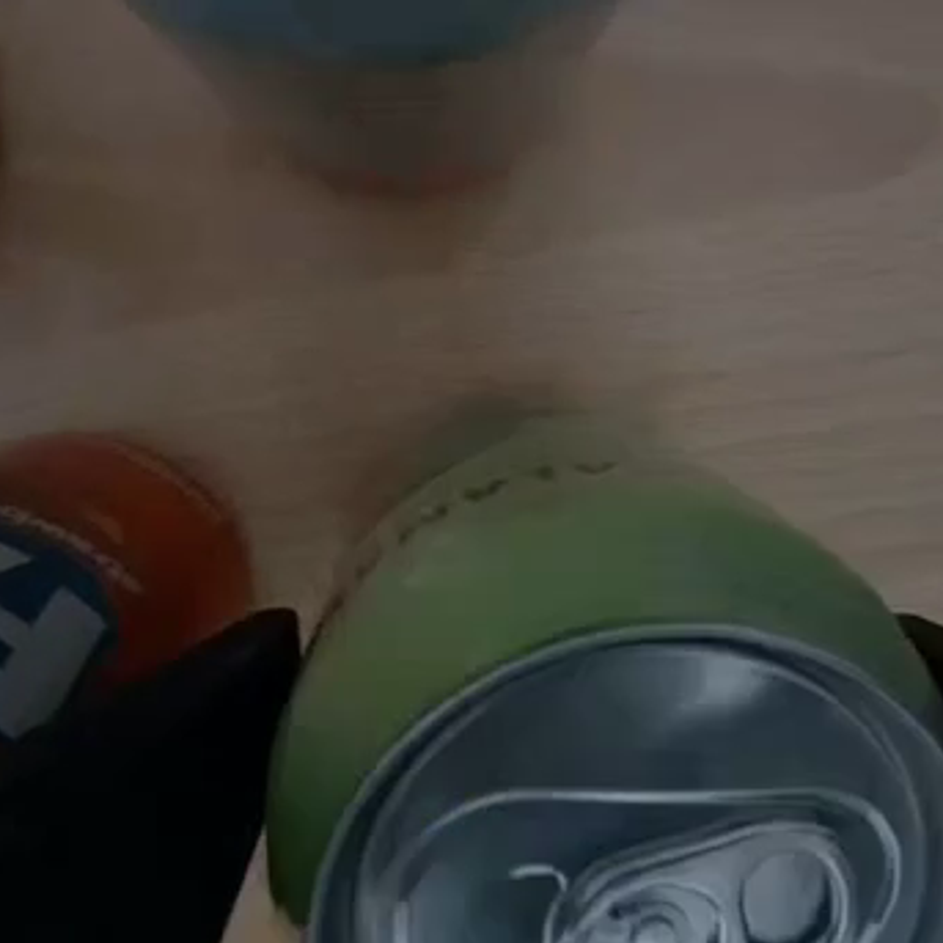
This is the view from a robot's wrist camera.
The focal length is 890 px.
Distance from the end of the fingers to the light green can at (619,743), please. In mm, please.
35 mm
